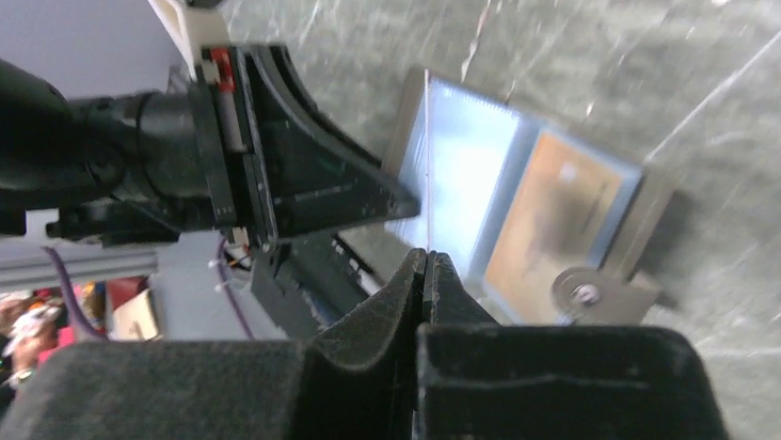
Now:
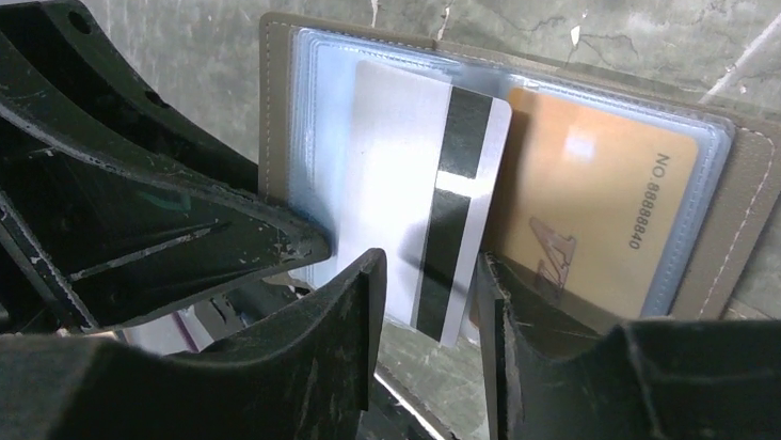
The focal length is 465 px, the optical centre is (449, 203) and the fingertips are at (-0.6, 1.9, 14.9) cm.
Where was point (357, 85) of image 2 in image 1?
[458, 119]
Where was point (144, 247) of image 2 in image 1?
[314, 190]
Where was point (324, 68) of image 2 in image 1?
[439, 106]
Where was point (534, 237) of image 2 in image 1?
[532, 223]
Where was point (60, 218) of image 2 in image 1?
[274, 164]
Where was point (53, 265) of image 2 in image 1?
[269, 191]
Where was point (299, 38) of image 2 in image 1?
[423, 89]
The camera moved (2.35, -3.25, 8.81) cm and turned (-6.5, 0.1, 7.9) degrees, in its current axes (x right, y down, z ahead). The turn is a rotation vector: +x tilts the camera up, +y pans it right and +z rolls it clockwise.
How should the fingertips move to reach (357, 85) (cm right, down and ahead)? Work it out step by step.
Match in image 1: (458, 119)
Lens distortion: small
With the camera's turn undone = (458, 119) rotated by (6.5, -0.1, -7.9) degrees = (442, 63)
Disparity in x = 442 - 357 = 85 px
Pixels from centre = 442 - 449 = -7 px
Depth = (focal length * move right - pixels from centre * move ahead) / disparity = (465 * 2.35 - (-7) * 8.81) / 85 = (1092.75 - (-61.67)) / 85 = 1154.42 / 85 = 13.6 cm
Right of the camera = (x - centre x) * depth / focal length = (357 - 449) * 13.6 / 465 = -2.7 cm
Down from the camera = (y - centre y) * depth / focal length = (85 - 203) * 13.6 / 465 = -3.5 cm
From the fingertips = (right, down, depth) - fingertips = (-2.7, -3.5, 13.6) - (-0.6, 1.9, 14.9) = (-2.1, -5.4, -1.3) cm
If I closed now, would that point be between the fingertips? no
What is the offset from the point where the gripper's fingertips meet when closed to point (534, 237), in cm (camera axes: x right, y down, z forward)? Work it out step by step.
Match in image 1: (532, 223)
Lens distortion: small
With the camera's turn undone = (532, 223) rotated by (6.5, -0.1, -7.9) degrees = (530, 159)
Disparity in y = 159 - 237 = -78 px
Pixels from centre = 159 - 203 = -44 px
Depth = (focal length * move down - pixels from centre * move ahead) / disparity = (465 * (-3.25) - (-44) * 8.81) / (-78) = (-1511.25 - (-387.64)) / (-78) = -1123.61 / (-78) = 14.4 cm
Right of the camera = (x - centre x) * depth / focal length = (534 - 449) * 14.4 / 465 = 2.6 cm
Down from the camera = (y - centre y) * depth / focal length = (237 - 203) * 14.4 / 465 = 1.1 cm
From the fingertips = (right, down, depth) - fingertips = (2.6, 1.1, 14.4) - (-0.6, 1.9, 14.9) = (3.2, -0.8, -0.5) cm
If I closed now, would that point be between the fingertips? maybe
